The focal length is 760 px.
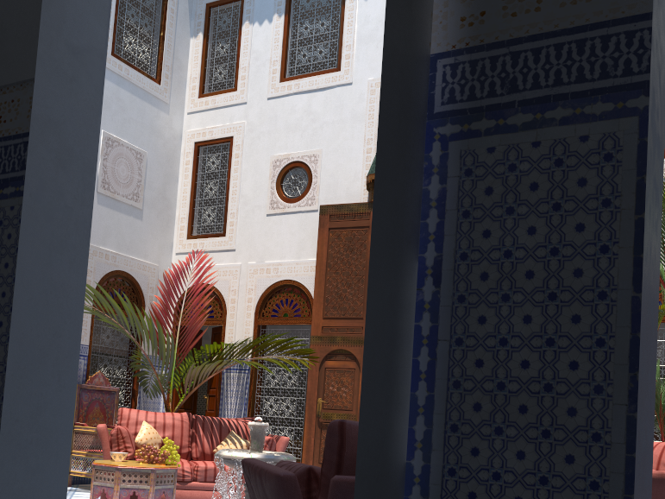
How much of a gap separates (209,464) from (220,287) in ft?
7.44

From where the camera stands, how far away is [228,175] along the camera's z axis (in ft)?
24.2

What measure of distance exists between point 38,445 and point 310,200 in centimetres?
565

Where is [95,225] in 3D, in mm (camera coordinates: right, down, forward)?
(-2059, -195, 6679)

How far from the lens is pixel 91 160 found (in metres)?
1.42

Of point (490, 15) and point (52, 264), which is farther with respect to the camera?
point (52, 264)

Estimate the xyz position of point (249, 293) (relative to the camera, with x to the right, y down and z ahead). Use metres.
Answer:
(-0.76, 0.40, 6.95)

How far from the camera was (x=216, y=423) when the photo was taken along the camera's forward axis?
18.6 ft

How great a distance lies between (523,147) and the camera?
1025 millimetres

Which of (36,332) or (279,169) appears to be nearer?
(36,332)

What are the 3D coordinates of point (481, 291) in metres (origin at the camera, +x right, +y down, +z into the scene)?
(0.20, 0.06, 1.01)

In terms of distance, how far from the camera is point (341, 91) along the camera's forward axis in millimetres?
6950

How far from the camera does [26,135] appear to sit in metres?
1.54

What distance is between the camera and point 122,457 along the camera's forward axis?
15.8 feet

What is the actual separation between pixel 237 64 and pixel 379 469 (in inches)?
278

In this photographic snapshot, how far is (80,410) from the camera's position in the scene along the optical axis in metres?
6.21

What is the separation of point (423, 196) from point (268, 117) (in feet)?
20.9

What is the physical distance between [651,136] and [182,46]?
7.53 m

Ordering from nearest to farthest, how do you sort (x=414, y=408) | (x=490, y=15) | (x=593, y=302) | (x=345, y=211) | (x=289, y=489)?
(x=593, y=302) < (x=414, y=408) < (x=490, y=15) < (x=289, y=489) < (x=345, y=211)

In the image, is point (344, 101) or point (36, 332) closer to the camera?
point (36, 332)

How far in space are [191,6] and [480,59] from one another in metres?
7.48

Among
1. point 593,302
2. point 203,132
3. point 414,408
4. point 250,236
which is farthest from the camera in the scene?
point 203,132

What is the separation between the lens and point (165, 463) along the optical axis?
487 centimetres
